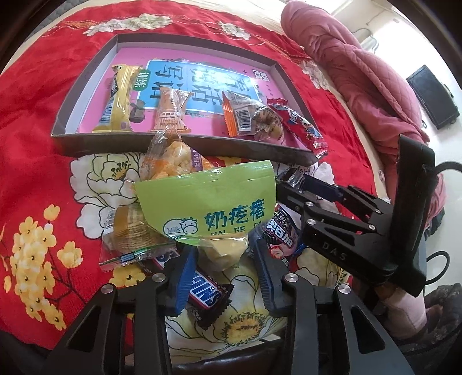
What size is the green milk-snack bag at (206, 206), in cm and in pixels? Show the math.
Physical size ≈ 7.5 cm
Endpoints: (144, 217), (276, 194)
Size in pixels = √((276 − 144)² + (217 − 194)²) = 134 px
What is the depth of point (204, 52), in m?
0.228
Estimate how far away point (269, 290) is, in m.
0.073
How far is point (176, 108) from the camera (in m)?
0.145
